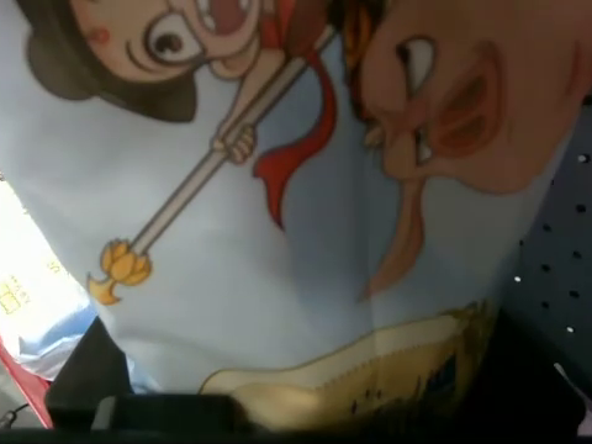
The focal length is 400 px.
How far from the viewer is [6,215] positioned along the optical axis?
0.207 metres

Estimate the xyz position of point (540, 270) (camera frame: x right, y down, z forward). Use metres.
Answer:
(0.187, 0.038, 0.329)

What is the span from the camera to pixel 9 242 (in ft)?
0.660

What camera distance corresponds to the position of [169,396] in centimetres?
6.4

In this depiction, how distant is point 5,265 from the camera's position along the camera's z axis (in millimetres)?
196

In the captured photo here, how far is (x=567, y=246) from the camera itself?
12.14 inches

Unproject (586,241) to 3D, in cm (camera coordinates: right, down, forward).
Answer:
(19.9, 1.3, 29.8)

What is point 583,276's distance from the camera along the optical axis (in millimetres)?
309

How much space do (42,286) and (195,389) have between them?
17.4cm

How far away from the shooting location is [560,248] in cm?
31.2

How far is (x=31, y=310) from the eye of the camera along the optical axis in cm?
19.0

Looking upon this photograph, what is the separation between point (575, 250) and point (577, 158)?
70 mm

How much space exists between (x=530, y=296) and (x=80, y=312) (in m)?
0.333

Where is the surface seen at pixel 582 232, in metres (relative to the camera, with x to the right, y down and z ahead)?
(0.197, 0.007, 0.298)

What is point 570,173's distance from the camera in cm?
28.7
